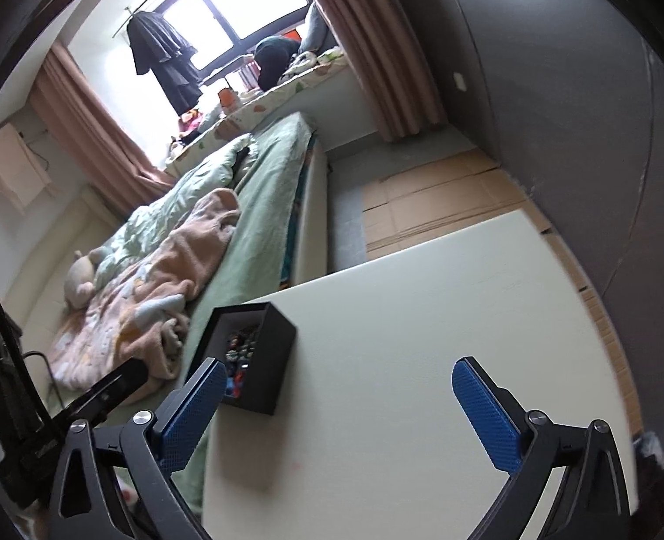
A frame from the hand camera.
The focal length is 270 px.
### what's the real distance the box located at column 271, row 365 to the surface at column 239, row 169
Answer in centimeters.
~81.8cm

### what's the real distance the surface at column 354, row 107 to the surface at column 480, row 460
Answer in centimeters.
~173.1cm

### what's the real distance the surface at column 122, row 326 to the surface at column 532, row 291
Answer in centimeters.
~60.5cm

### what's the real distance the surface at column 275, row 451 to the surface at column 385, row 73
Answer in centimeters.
~160.4cm

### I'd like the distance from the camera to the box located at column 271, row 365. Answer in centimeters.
~27.4cm

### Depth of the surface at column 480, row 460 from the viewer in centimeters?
~14.6cm

